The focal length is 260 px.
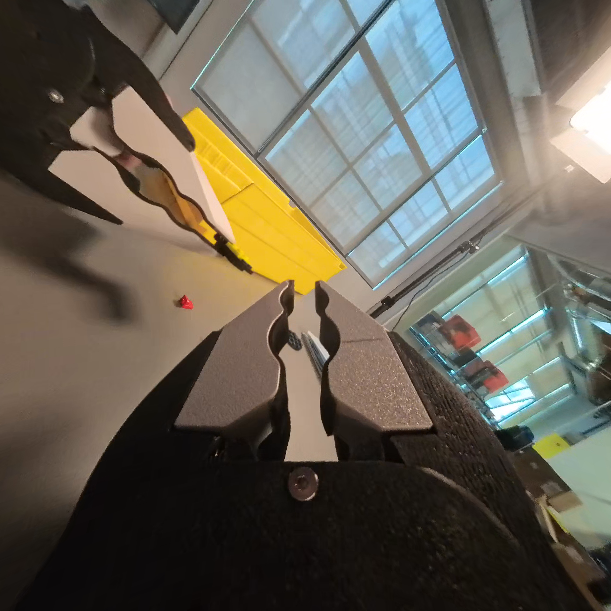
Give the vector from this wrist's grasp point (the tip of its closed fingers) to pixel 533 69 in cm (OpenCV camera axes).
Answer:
(162.7, -167.5, 167.9)

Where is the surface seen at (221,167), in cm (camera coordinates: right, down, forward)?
(-14.4, -23.6, 43.8)

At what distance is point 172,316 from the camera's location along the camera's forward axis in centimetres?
19.7

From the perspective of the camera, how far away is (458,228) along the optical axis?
341.1 cm

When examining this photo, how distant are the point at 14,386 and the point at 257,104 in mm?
2959

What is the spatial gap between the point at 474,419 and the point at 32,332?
0.179 m

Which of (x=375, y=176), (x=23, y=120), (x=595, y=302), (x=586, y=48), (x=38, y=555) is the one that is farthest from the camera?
(x=595, y=302)

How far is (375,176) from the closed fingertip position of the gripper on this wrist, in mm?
3237

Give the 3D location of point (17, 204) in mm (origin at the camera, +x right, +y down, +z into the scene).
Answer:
(-179, -63, 159)

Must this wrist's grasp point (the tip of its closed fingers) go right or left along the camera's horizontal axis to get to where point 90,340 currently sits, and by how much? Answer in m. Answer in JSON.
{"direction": "left", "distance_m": 0.115}

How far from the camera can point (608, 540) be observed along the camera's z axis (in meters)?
3.956

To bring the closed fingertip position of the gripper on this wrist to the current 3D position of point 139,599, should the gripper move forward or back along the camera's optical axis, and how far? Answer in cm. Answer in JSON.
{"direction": "back", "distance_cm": 11.6}

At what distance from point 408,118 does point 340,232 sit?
1.321m

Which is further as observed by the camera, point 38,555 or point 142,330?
point 142,330

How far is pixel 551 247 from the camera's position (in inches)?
107.81

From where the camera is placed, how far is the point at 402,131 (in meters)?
2.730

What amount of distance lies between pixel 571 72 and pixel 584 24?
0.870 feet

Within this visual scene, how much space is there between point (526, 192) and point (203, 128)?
410.2cm

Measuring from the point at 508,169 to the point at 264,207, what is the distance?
4019mm

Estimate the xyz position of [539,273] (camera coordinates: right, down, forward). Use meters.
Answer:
(3.737, -0.505, 4.088)

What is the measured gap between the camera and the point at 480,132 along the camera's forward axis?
287.2 cm

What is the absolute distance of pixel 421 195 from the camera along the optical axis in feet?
10.344

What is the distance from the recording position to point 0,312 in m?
0.115

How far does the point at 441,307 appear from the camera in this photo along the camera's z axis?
13.781ft

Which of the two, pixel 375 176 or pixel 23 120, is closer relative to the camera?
pixel 23 120

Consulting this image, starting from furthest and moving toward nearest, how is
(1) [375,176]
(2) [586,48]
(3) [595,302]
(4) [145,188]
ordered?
(3) [595,302]
(1) [375,176]
(2) [586,48]
(4) [145,188]

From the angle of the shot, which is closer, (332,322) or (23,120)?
(332,322)
